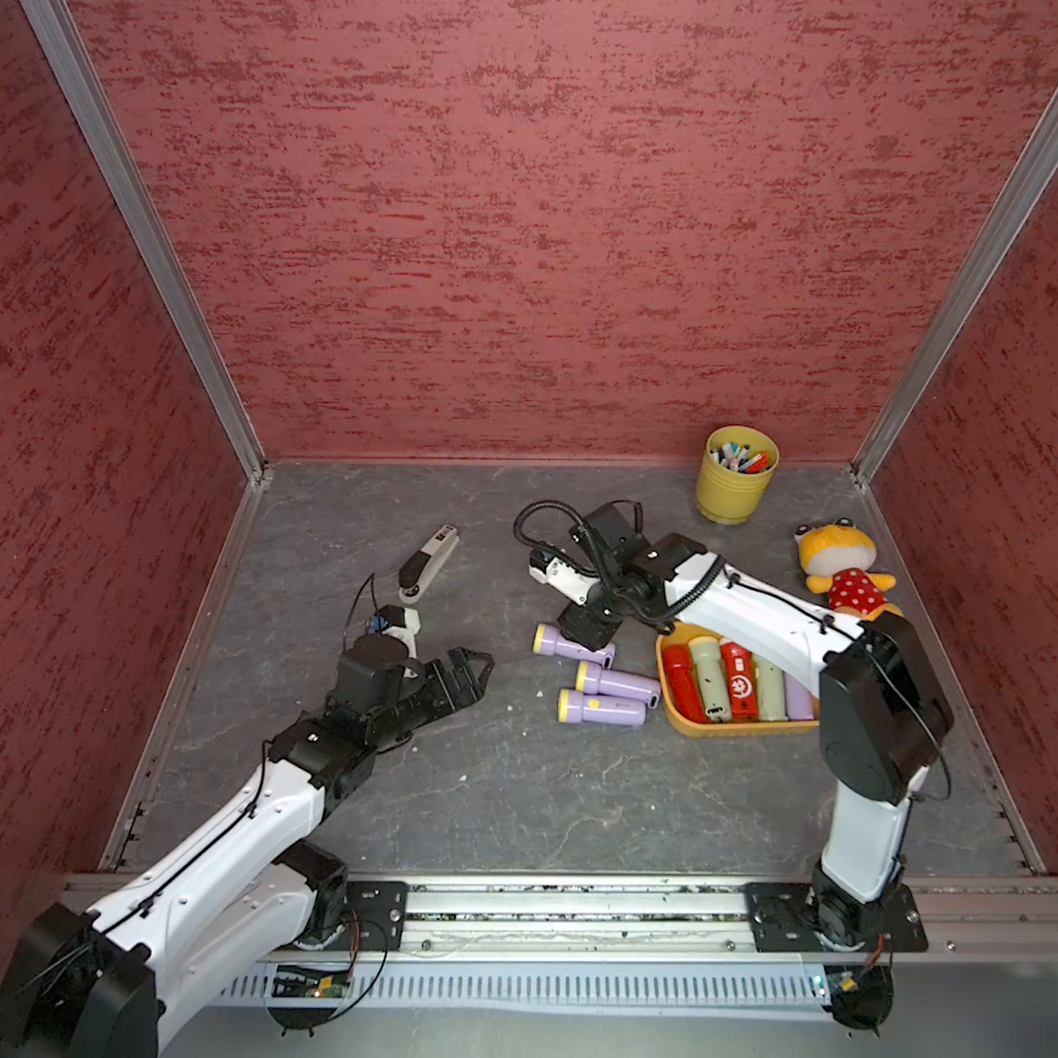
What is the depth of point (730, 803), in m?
0.84
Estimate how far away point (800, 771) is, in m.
0.87
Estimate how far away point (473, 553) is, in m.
1.10
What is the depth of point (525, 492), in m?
1.20
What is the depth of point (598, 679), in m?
0.91
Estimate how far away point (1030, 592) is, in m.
0.87
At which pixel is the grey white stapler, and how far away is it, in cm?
(441, 547), 106.7 cm
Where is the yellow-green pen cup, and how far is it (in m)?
(736, 468), 1.050 m
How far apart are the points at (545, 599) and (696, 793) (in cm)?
36.4
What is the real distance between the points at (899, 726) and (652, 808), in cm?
41.7
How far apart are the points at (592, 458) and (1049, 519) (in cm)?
71.4
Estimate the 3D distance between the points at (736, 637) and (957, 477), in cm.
66.8
